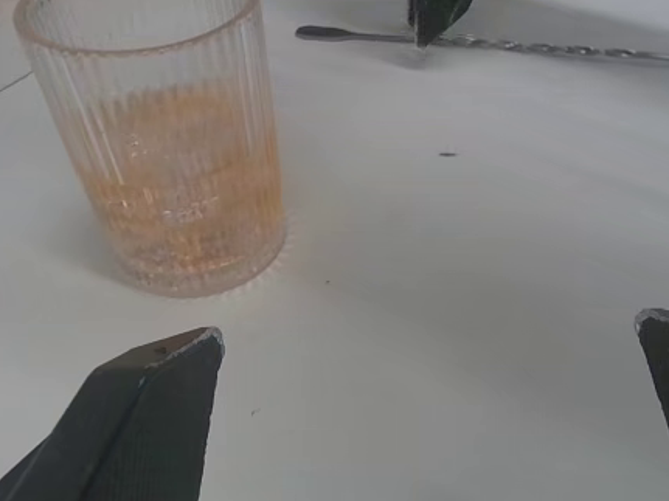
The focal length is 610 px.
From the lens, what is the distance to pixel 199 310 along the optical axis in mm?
215

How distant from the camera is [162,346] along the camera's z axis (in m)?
0.090

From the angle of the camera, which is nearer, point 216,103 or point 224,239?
point 216,103

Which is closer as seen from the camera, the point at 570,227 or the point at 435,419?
the point at 435,419

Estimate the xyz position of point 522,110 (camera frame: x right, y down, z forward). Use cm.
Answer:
(9.0, -6.7, 29.3)

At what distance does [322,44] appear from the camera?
0.347 m

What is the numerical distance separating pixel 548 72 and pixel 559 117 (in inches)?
1.67

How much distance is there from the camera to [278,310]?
0.697 ft

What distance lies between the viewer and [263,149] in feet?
0.694

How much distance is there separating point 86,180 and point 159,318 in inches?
2.00

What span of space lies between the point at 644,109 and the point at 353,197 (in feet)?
0.504

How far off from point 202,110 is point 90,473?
0.136 m

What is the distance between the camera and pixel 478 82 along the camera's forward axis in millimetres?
312

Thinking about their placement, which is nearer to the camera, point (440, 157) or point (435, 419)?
point (435, 419)

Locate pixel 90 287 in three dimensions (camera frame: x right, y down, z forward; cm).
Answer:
(-8.8, 1.4, 22.6)

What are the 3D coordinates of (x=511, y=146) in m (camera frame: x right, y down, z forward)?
(0.079, -0.046, 0.273)

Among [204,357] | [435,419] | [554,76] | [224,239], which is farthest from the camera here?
[554,76]

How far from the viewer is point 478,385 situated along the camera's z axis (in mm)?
184

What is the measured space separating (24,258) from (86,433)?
0.195 metres

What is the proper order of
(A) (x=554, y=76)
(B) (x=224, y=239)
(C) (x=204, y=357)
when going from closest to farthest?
(C) (x=204, y=357) → (B) (x=224, y=239) → (A) (x=554, y=76)

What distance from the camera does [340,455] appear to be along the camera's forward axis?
0.560 ft

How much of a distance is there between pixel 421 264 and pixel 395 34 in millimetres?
181

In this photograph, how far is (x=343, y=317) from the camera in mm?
208
